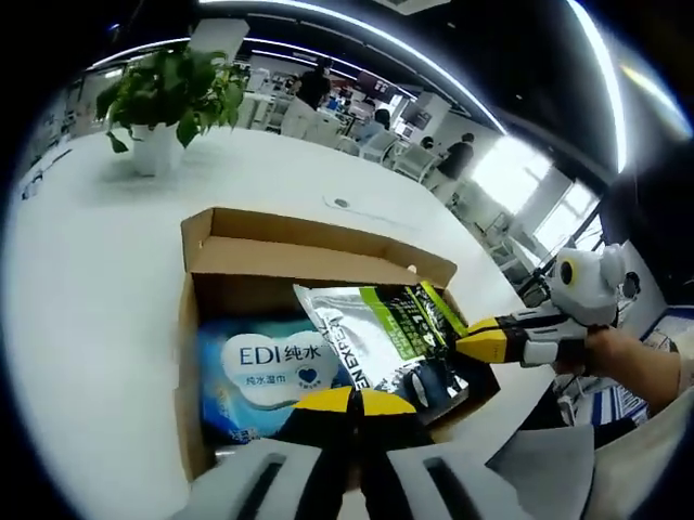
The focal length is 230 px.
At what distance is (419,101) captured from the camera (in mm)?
4394

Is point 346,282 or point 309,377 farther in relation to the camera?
point 346,282

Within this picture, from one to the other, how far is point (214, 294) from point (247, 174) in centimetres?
41.6

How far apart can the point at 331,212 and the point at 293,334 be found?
341 millimetres

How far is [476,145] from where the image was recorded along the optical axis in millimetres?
4204

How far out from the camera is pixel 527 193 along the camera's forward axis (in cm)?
339.0

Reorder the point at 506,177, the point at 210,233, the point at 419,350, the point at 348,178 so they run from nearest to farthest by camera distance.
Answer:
the point at 419,350 < the point at 210,233 < the point at 348,178 < the point at 506,177

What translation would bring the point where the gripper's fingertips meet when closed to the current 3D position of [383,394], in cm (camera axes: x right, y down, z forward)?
(1.5, 0.2, -2.7)

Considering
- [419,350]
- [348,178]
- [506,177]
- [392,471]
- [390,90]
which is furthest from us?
[506,177]

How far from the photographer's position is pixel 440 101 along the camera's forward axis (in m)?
4.157

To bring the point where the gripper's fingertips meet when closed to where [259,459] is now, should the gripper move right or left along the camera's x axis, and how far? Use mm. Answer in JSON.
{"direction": "left", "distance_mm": 26}

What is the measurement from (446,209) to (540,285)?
0.597 meters

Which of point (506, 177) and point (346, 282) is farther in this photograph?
point (506, 177)

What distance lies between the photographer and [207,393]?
13.0cm

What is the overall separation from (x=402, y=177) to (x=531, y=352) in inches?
45.38

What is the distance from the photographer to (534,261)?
1.758 metres

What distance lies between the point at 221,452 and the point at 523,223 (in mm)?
4930

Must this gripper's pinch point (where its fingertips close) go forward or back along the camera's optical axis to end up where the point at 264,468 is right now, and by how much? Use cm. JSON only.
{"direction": "back", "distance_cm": 7.9}

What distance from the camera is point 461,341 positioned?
0.186 m

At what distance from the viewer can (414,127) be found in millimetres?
2991

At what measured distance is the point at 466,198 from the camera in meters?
4.115

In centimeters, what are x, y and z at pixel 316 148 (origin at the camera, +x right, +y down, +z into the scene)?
(-17.1, -55.1, 82.1)

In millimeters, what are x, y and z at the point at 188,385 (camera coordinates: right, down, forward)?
(-106, 65, 103)

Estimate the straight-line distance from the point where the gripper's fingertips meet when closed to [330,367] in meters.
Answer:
0.079

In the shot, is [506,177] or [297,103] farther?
[506,177]

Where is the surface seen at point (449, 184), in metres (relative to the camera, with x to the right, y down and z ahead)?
(1.497, -1.586, 3.268)

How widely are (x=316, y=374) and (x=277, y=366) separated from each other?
0.034 metres
